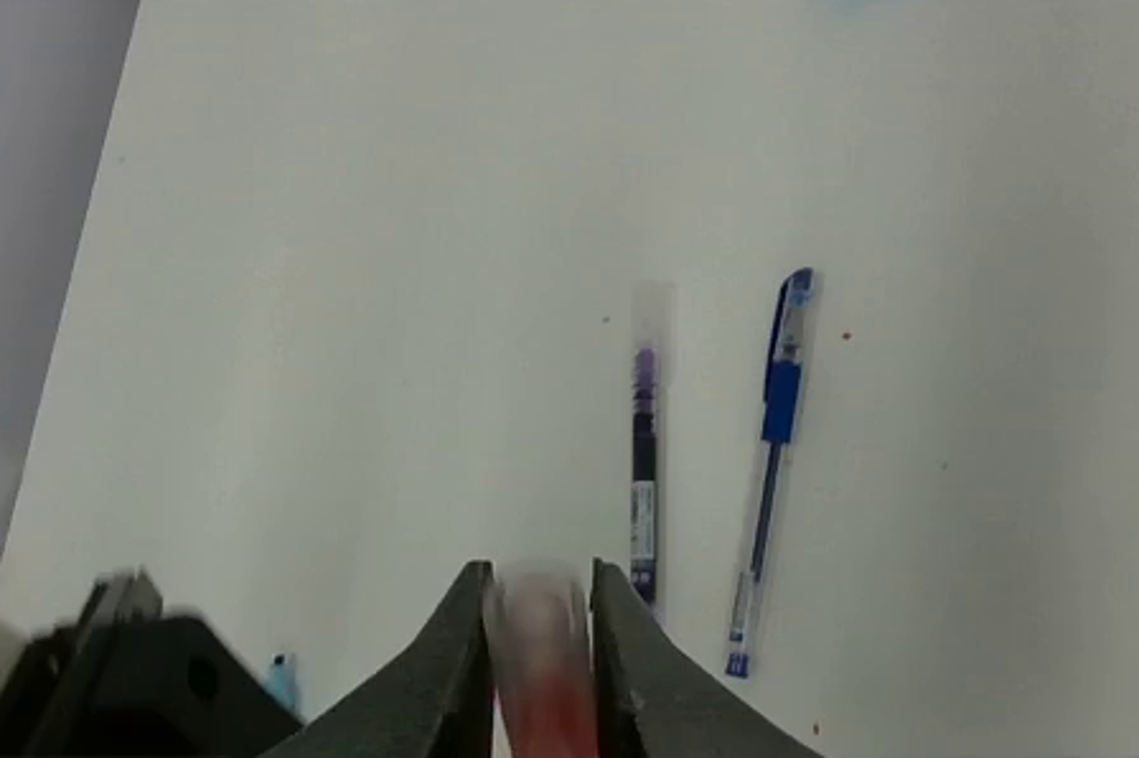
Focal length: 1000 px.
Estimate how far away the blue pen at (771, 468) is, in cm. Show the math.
Physical span ≈ 14.8 cm
Edge pixels: (742, 678), (799, 269)
Span in pixels = √((799 - 742)² + (678 - 269)²) = 413 px
Distance = focal length × physical span / span in pixels = 1000 × 14.8 / 413 = 35.8 cm
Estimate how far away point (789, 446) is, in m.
0.358
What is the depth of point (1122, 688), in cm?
28.4
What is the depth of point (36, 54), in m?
0.707
